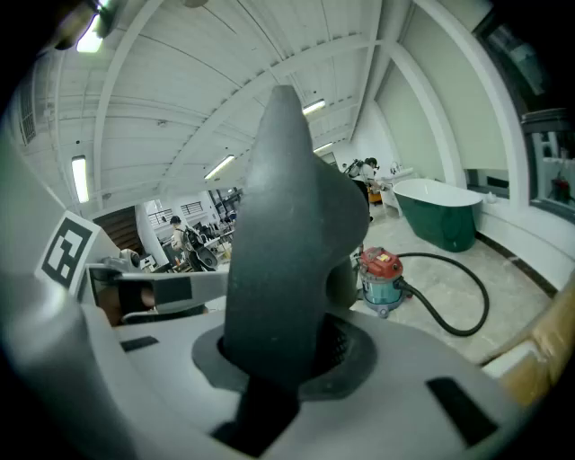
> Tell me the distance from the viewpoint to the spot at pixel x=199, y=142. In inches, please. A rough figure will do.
Approximately 79 inches.
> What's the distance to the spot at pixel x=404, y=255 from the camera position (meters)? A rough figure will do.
Approximately 1.22 meters.
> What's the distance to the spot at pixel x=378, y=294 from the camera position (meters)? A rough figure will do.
Approximately 0.81 meters.
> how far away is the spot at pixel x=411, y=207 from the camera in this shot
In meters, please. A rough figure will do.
Approximately 1.29 meters.
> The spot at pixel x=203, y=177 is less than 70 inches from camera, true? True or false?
False.
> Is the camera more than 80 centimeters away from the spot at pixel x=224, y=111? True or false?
True.
